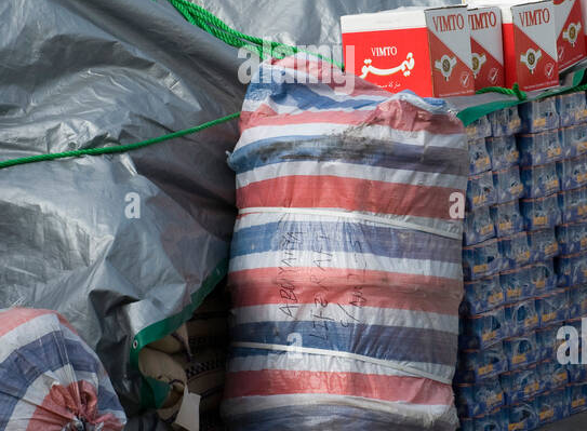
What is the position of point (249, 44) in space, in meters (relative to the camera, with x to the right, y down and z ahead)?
(-0.18, -0.70, 6.17)

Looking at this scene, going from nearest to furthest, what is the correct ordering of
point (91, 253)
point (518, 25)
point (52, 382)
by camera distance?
point (52, 382), point (91, 253), point (518, 25)

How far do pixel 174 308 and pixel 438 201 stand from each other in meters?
0.98

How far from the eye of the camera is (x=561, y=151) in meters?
6.01

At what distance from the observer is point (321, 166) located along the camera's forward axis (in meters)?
5.17

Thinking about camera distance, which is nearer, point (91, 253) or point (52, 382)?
point (52, 382)

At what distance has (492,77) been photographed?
582cm

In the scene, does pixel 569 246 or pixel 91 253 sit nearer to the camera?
pixel 91 253

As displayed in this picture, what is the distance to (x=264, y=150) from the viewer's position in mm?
5313

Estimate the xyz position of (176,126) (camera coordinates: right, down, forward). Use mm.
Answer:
(-427, -324, 5562)

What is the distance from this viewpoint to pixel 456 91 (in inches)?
221

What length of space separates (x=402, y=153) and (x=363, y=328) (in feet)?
1.97

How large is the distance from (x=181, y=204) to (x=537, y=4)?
170 cm

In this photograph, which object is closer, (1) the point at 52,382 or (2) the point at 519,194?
(1) the point at 52,382

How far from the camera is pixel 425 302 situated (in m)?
5.17

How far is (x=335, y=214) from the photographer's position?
5.15m

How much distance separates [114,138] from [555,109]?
5.81 feet

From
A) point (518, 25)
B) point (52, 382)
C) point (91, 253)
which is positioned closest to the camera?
point (52, 382)

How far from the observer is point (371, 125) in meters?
5.14

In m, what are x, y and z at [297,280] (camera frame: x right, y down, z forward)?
(0.01, 0.22, 5.14)

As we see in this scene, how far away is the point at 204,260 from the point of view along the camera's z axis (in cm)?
528

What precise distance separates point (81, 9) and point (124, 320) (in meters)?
1.46

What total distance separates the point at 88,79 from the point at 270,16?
1142 mm
